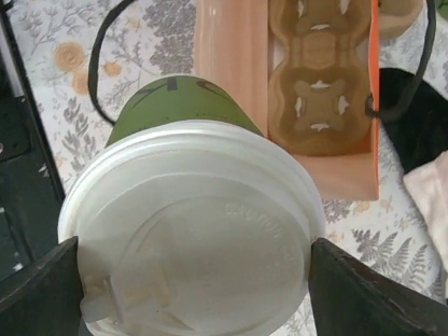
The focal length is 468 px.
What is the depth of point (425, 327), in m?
0.076
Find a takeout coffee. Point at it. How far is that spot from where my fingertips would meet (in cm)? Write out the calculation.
Where the fingertips would meet: at (196, 247), depth ≈ 14.9 cm
Takeout coffee: at (201, 195), depth ≈ 13.3 cm
Forward = object depth - fingertip depth = 13.3 - 14.9 = -1.6 cm
Right of the fingertips ≈ 0.2 cm
Down from the fingertips ≈ -1.7 cm
Distance = sqrt(forward^2 + right^2 + down^2) = sqrt((-1.6)^2 + 0.2^2 + (-1.7)^2) = 2.3 cm
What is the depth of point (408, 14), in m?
0.530
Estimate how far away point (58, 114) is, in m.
0.559
